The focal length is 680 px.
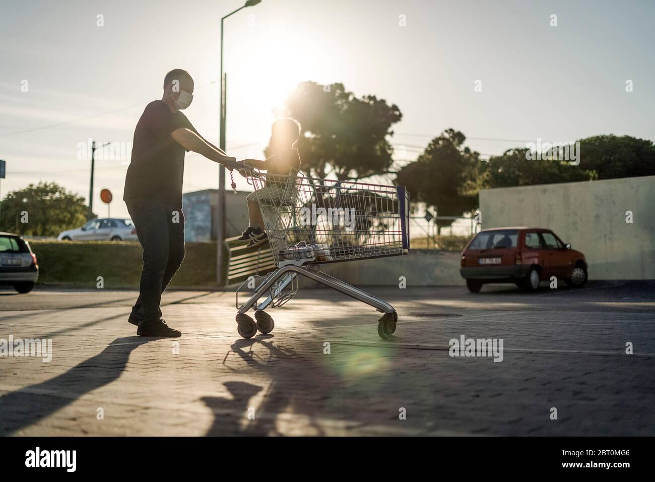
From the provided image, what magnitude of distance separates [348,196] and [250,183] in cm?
95

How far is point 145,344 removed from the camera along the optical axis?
581 centimetres

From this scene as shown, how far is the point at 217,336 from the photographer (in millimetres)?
6676

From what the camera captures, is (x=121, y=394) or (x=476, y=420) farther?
(x=121, y=394)

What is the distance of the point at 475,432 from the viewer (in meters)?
2.93

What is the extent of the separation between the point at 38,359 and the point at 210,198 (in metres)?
34.4

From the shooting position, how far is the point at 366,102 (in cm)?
4766

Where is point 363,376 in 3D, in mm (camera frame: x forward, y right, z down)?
(4277, 226, 848)

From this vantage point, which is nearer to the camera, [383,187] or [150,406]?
[150,406]

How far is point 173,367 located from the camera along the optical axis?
181 inches

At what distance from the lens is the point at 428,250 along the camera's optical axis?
2495cm

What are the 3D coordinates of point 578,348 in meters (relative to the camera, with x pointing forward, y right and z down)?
(5.61, 2.06, 0.88)

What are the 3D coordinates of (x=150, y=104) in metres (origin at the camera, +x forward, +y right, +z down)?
(6.20, -1.60, -1.24)

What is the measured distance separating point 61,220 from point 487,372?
258ft

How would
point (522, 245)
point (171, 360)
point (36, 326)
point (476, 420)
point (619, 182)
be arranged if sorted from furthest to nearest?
point (619, 182), point (522, 245), point (36, 326), point (171, 360), point (476, 420)

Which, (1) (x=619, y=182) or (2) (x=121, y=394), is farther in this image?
(1) (x=619, y=182)

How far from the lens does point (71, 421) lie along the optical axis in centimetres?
316

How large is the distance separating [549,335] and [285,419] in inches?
163

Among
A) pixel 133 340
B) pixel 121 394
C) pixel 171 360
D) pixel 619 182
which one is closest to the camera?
pixel 121 394

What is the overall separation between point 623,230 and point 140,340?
18852mm

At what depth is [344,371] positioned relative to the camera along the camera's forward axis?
4.46 meters

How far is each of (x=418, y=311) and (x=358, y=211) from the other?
416 cm

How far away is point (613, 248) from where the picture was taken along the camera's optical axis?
71.2 feet
